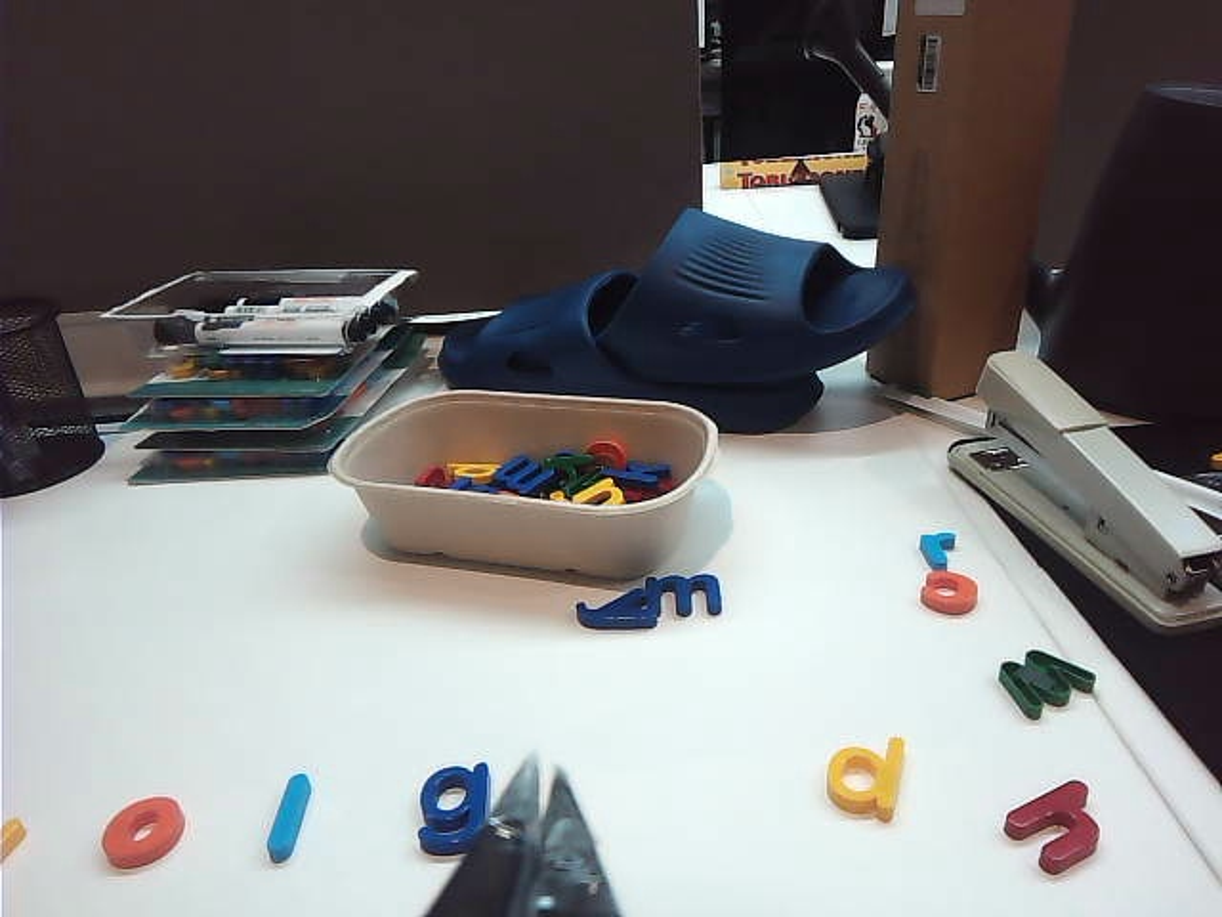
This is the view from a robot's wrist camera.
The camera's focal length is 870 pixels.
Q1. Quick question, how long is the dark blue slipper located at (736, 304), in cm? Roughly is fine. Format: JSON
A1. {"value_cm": 14}

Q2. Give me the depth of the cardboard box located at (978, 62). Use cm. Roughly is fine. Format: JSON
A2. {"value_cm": 46}

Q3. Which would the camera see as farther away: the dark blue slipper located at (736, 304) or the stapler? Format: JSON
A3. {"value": "dark blue slipper"}

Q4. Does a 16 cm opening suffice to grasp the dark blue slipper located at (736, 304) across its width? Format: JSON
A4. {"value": true}

